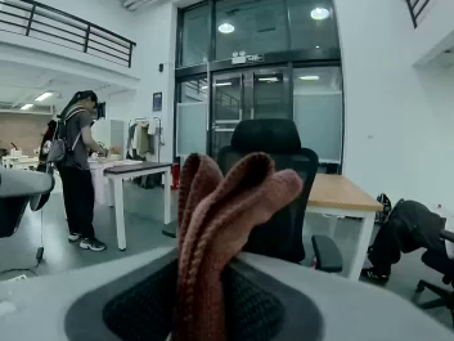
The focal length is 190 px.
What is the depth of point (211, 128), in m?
3.947
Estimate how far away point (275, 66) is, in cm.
328.1
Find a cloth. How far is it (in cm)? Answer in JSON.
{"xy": [219, 211], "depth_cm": 8.9}
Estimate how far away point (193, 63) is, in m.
4.116
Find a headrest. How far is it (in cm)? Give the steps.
Location: (263, 135)
Edges: (233, 136), (297, 136)
Span in the image = 297 - 233 = 64 px
True span ~ 31.5 cm
Distance from the camera = focal length * true span / span in the image = 190 * 31.5 / 64 = 93.5 cm
